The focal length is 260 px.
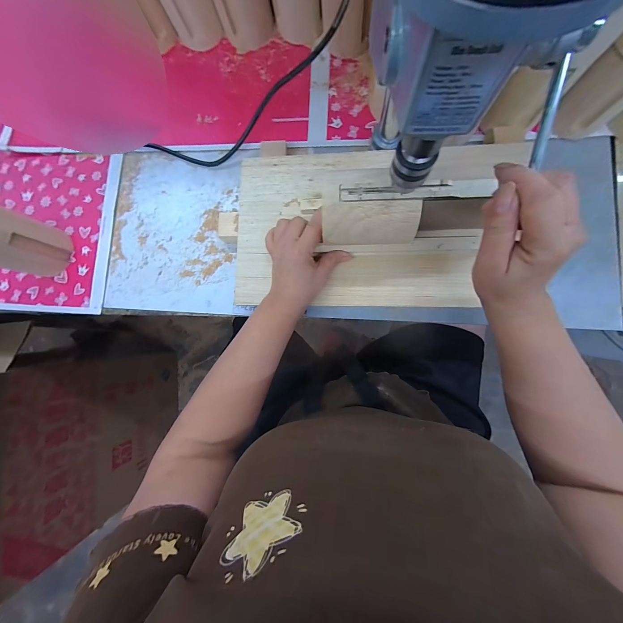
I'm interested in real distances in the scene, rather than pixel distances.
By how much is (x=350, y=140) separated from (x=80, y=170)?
45.0cm

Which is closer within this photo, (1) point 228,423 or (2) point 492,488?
(2) point 492,488

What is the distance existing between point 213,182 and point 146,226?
0.128 meters

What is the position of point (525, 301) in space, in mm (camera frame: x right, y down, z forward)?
(168, -8, 207)

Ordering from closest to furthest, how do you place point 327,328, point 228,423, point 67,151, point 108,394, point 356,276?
point 228,423 < point 356,276 < point 67,151 < point 108,394 < point 327,328

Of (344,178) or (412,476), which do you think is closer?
(412,476)

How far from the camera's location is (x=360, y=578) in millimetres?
121

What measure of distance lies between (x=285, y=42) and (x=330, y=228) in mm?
382

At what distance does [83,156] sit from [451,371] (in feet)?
2.294

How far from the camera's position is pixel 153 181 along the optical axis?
0.426 meters

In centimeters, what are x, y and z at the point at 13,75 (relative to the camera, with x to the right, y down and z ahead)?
(-83.1, -65.8, 73.1)

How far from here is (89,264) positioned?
41.7 cm

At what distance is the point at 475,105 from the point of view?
5.58 inches

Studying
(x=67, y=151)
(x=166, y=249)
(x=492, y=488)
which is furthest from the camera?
(x=67, y=151)

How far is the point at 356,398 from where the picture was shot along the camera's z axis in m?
0.334

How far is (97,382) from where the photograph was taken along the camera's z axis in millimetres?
782

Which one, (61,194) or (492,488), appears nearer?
(492,488)

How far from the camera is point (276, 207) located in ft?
1.191

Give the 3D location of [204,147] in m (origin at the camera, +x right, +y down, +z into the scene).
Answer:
(-0.172, -0.265, 0.423)

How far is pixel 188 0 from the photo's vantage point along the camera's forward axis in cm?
37.5

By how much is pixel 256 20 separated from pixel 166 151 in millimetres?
239

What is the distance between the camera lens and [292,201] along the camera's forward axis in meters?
0.360

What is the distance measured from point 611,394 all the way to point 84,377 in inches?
67.44
